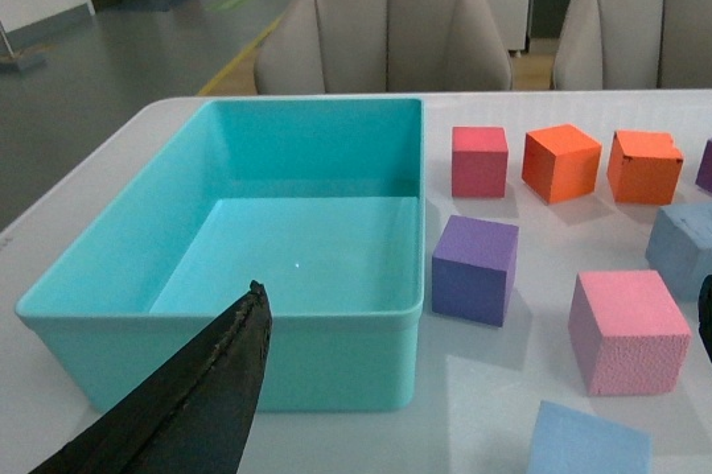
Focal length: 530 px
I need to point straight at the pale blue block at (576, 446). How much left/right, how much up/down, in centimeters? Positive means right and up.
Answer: [+7.1, -18.9]
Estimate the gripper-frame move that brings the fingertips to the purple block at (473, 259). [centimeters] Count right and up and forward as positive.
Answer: [+3.0, -18.7, +23.4]
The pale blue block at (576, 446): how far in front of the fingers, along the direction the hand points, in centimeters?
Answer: 8.6
